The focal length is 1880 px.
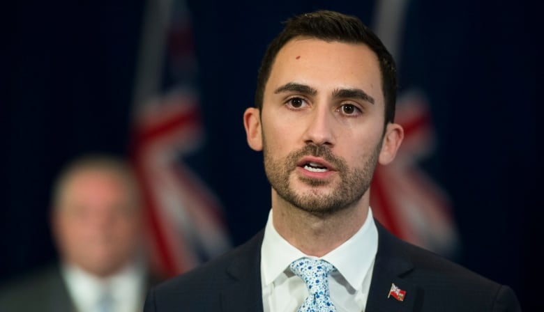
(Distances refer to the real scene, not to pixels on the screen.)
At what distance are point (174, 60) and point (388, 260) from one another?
4419 millimetres

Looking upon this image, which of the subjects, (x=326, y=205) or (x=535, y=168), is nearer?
(x=326, y=205)

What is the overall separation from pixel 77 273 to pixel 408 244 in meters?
2.74

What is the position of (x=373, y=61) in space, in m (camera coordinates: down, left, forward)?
(-0.25, -0.27, 4.99)

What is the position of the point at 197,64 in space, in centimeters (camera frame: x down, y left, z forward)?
(-44, 36, 909)

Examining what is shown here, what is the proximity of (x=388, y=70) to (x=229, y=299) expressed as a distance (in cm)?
77

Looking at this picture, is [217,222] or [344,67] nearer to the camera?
[344,67]

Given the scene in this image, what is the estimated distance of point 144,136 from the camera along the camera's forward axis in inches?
358

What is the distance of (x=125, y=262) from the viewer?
25.0ft

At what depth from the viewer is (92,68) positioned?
908cm

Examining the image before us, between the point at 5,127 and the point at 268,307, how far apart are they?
4.43 metres

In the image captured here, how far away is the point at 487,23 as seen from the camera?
866 cm

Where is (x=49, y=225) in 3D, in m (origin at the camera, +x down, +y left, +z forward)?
(0.34, 1.07, 9.02)

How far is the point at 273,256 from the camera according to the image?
16.2ft

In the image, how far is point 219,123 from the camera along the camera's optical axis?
9.09 m

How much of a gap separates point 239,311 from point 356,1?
4.18 metres

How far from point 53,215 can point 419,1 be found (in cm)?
203

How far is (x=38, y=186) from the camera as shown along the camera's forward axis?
29.7ft

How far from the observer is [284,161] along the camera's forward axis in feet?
15.7

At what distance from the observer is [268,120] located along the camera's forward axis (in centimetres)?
495
